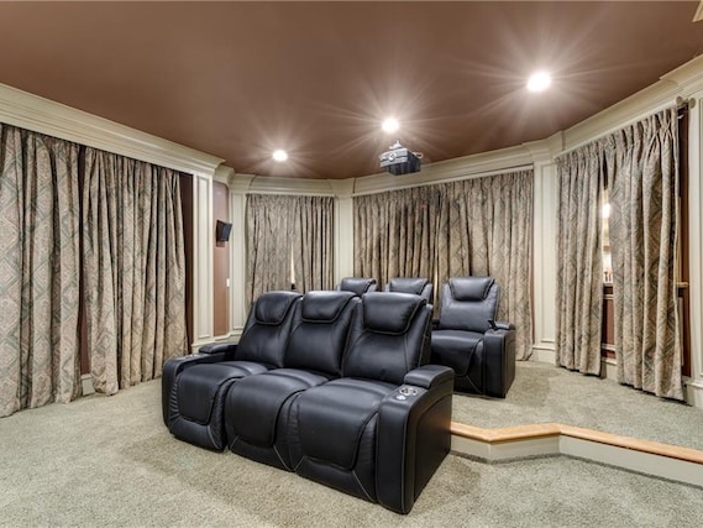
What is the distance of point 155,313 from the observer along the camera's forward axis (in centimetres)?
392

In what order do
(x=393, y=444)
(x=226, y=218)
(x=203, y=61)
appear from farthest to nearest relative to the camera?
(x=226, y=218) → (x=203, y=61) → (x=393, y=444)

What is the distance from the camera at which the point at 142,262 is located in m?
3.84

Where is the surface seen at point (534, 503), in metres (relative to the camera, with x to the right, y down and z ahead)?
(0.91, 1.20, 1.78)

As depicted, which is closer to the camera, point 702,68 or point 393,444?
point 393,444

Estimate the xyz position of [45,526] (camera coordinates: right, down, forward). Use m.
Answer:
(-1.39, 1.20, 1.69)

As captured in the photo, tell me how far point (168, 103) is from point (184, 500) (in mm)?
2929

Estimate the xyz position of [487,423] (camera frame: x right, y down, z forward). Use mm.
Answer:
(940, 1099, 2466)

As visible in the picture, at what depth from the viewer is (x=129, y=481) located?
2.02 m

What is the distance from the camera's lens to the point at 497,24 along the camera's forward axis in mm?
2067

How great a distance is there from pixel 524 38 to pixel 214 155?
3608mm

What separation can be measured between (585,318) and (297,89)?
3399 millimetres

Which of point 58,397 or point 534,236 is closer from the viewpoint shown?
point 58,397

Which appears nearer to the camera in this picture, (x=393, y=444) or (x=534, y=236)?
(x=393, y=444)

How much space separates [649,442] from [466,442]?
3.40ft

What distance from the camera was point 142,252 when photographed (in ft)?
12.6

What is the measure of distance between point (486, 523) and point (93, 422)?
2806mm

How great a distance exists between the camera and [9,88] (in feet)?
9.36

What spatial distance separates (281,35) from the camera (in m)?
2.21

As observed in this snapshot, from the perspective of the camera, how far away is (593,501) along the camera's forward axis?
1.78 meters

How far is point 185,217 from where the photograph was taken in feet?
14.7

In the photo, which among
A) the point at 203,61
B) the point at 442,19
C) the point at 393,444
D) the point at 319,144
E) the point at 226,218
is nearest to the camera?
the point at 393,444

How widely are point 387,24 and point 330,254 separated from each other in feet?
13.4
